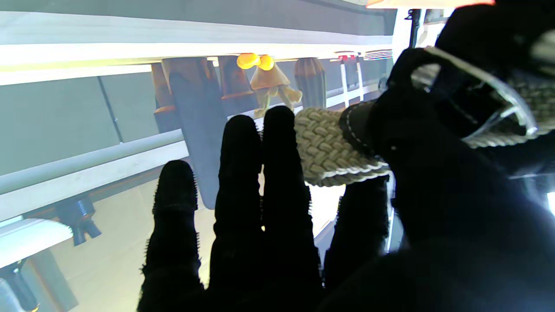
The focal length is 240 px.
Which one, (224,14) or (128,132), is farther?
(224,14)

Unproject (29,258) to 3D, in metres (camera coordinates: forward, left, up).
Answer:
(0.260, 0.278, -0.115)

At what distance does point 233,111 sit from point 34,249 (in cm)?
32.4

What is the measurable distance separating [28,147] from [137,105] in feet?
0.399

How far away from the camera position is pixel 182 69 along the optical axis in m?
0.364

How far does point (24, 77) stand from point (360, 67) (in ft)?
2.708

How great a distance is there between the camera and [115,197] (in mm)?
315

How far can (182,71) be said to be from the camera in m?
0.364

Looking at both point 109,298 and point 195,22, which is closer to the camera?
point 109,298

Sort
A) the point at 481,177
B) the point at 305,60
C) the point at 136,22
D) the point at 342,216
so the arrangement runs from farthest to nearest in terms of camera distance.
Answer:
1. the point at 305,60
2. the point at 136,22
3. the point at 342,216
4. the point at 481,177

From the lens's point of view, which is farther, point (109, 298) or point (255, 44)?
point (255, 44)

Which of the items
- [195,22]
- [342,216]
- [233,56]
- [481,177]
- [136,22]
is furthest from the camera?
[233,56]

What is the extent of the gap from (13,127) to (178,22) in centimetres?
23.9

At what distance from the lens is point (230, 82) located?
43.0cm

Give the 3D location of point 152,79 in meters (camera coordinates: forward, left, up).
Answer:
(0.334, 0.176, 0.108)

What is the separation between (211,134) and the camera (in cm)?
41.2

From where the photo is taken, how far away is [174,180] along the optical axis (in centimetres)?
11.9

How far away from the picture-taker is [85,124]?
28.5 centimetres

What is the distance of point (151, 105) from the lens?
1.104 feet

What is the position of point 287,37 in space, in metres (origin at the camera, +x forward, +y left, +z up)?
(0.525, -0.022, 0.262)

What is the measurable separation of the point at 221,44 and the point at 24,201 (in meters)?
0.338

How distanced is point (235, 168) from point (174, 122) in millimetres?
296

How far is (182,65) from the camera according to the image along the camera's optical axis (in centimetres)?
36.3
